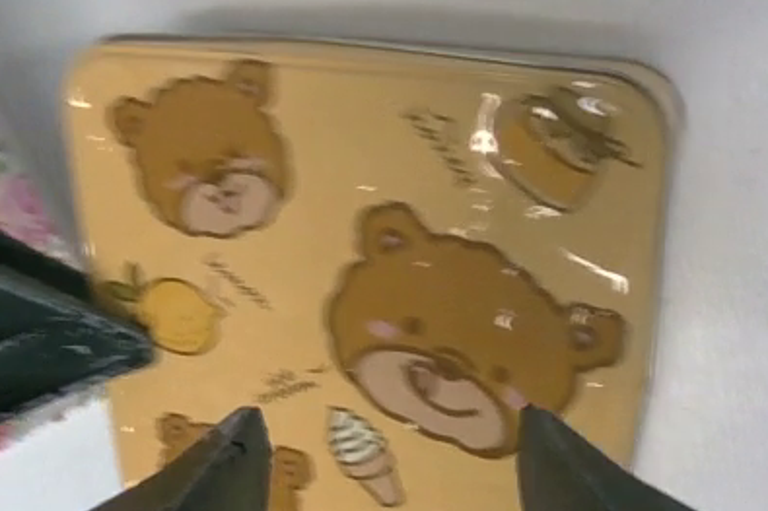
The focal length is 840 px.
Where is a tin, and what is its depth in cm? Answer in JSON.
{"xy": [374, 280], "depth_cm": 25.5}
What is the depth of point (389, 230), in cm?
24.7
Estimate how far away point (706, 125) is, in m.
0.26
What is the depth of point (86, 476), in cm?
42.4
